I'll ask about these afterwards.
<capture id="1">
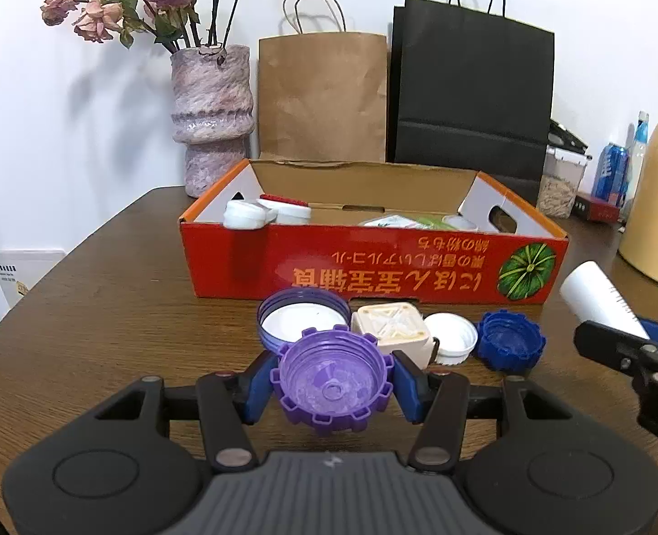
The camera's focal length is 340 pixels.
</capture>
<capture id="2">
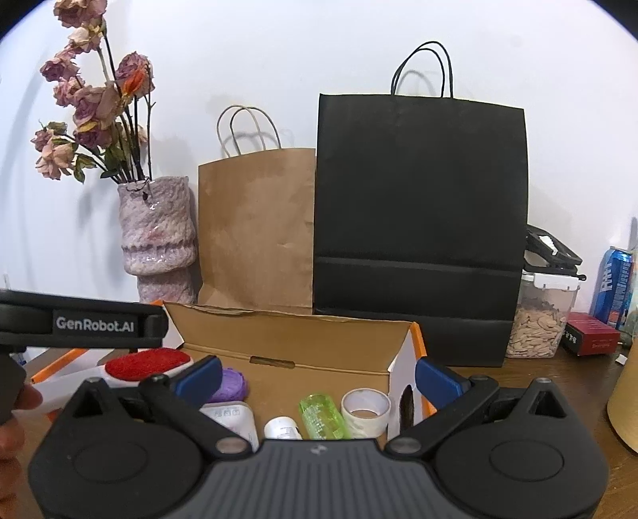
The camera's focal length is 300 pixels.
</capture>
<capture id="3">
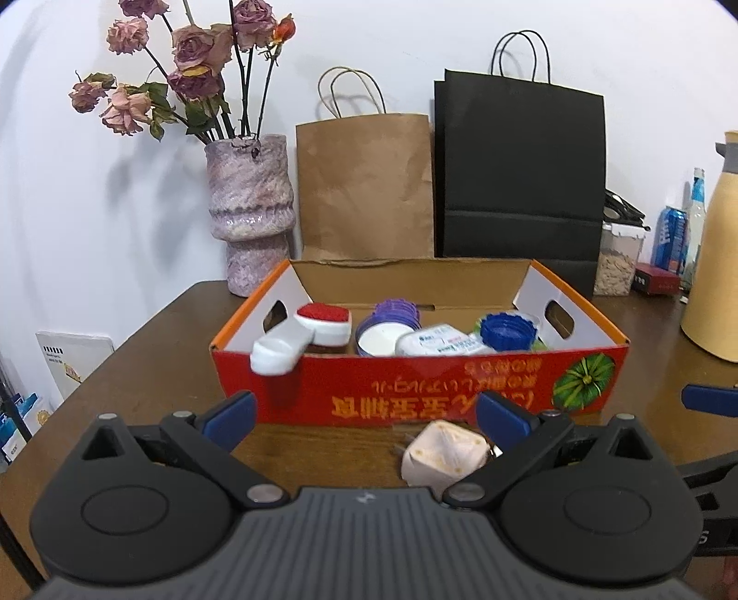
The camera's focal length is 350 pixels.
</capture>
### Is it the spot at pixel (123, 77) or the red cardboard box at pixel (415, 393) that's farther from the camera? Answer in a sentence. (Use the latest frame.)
The spot at pixel (123, 77) is the farther one.

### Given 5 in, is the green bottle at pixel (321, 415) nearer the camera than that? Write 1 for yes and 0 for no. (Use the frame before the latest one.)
0

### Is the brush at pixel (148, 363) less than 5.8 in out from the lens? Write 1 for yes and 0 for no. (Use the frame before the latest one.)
0

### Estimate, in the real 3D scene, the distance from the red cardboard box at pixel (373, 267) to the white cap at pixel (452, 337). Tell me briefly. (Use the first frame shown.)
About 3.2 in.

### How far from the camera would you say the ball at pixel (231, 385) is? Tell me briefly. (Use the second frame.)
Depth: 10.8 in.

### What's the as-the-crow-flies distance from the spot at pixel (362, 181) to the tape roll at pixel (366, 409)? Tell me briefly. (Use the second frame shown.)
About 9.4 in apart.

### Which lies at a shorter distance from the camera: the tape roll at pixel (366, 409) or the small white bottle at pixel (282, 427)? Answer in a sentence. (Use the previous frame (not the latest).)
The small white bottle is nearer.

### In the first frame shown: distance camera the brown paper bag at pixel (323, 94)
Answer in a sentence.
That's 18.6 in.

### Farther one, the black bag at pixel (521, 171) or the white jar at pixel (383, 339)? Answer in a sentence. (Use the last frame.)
The black bag is farther.

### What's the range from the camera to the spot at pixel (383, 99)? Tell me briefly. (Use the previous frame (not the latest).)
11.3 in or so.

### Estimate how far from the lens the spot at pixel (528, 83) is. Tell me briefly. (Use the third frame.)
Roughly 14.4 in.

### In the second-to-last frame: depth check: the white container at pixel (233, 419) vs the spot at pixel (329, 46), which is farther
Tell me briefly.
The spot at pixel (329, 46), I'd say.

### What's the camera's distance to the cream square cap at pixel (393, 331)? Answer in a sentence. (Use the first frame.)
I'd say 7.9 in.

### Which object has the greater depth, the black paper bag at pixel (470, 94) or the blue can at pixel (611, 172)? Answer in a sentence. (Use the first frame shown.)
That's the blue can.

